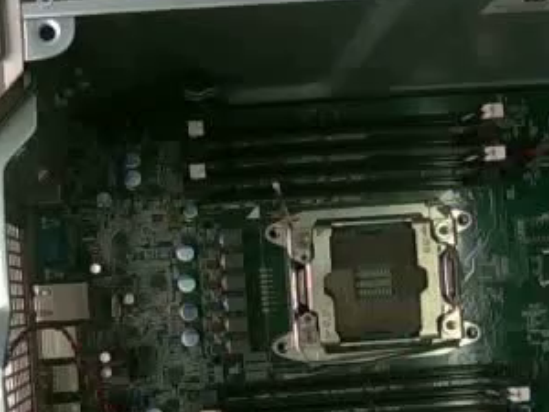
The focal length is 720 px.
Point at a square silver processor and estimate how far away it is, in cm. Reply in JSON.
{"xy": [374, 268], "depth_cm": 35.2}
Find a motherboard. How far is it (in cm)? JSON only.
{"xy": [344, 332], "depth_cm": 35.2}
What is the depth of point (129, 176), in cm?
34.9
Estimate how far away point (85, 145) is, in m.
0.355
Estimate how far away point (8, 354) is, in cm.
21.1
